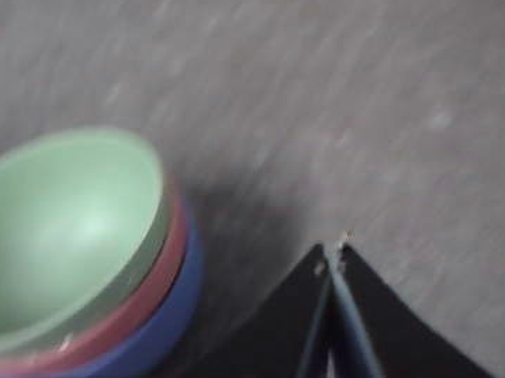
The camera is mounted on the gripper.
To aim the arm at the blue bowl at (134, 356), jog it 4.1 inches to the left and 6.3 inches down.
If you compare the green bowl at (44, 240) and the red bowl at (82, 349), the one nearest the gripper jaws is the red bowl.
The forward distance from the fingertips along the approach axis to the blue bowl at (134, 356) is 6.3 inches.
